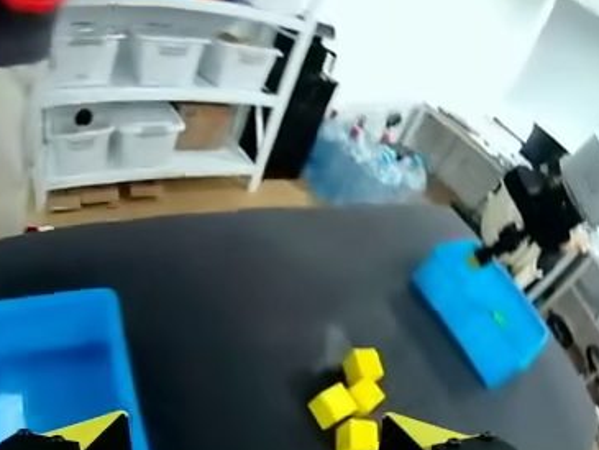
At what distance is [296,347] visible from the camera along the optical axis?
1.178 ft

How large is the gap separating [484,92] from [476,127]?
2.567 feet

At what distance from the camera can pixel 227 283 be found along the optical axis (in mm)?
394

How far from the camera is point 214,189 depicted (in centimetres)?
174.5

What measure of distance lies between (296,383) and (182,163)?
1453mm

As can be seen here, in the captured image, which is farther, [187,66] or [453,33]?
[453,33]

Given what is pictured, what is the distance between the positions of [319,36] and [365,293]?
1.596 meters

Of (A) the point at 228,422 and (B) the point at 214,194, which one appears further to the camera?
(B) the point at 214,194

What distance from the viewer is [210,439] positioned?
0.810ft

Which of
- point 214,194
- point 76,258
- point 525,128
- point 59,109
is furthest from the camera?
point 525,128

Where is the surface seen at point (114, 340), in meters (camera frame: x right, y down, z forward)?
(-0.136, 0.082, 0.218)

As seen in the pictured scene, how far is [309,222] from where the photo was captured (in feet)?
1.812

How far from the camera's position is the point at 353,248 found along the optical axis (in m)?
0.545

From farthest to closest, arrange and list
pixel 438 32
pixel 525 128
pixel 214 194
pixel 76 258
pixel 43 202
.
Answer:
pixel 525 128, pixel 438 32, pixel 214 194, pixel 43 202, pixel 76 258

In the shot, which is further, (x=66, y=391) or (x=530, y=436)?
(x=530, y=436)

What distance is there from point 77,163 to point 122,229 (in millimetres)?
1138

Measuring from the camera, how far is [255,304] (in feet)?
1.264

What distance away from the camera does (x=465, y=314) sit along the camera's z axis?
1.491 feet

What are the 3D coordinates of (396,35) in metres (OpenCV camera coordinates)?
(0.742, -1.425, 2.223)

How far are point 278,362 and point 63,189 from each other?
1.486 metres

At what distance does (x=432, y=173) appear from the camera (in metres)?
3.119

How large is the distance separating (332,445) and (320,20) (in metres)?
2.243

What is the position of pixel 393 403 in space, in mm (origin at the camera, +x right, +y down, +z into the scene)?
(113, 196, 346)
